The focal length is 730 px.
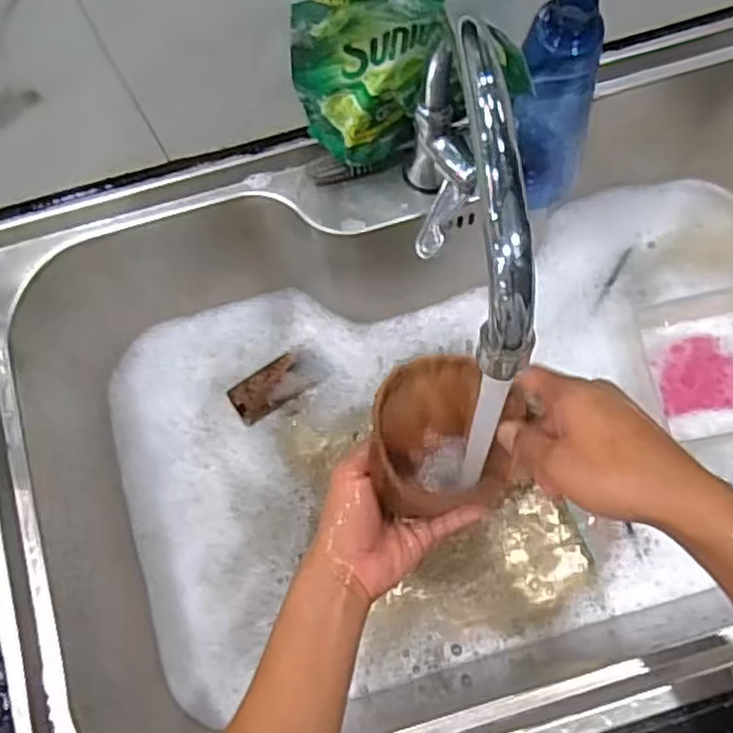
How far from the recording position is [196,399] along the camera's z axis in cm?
74.2

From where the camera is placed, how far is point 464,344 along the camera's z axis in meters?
0.742

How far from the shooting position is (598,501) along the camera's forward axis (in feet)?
1.284

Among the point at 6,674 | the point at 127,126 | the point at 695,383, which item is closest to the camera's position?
the point at 6,674

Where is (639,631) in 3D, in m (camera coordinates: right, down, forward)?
(0.248, 0.242, 0.635)

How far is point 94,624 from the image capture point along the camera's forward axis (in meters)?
0.554

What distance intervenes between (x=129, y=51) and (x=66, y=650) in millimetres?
415

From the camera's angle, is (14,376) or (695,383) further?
(695,383)

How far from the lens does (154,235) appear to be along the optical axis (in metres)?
0.680

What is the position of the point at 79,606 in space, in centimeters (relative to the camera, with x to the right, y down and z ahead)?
(-21.4, 18.1, 54.7)

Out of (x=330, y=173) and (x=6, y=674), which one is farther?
(x=330, y=173)

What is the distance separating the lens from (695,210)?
77.1 cm

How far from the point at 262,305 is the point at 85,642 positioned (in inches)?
14.63

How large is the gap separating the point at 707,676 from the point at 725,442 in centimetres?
29.7

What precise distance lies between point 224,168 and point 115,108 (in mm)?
104

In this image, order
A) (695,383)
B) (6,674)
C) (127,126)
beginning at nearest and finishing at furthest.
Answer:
(6,674), (127,126), (695,383)

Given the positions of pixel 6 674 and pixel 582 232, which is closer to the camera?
pixel 6 674

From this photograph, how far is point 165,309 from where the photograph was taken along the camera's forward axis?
2.398 ft

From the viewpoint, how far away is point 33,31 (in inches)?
18.27

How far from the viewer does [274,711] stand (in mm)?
422

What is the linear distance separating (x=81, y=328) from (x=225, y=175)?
18.7cm

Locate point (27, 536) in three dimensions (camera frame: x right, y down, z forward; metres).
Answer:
(-0.245, 0.126, 0.535)

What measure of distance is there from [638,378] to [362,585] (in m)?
0.353
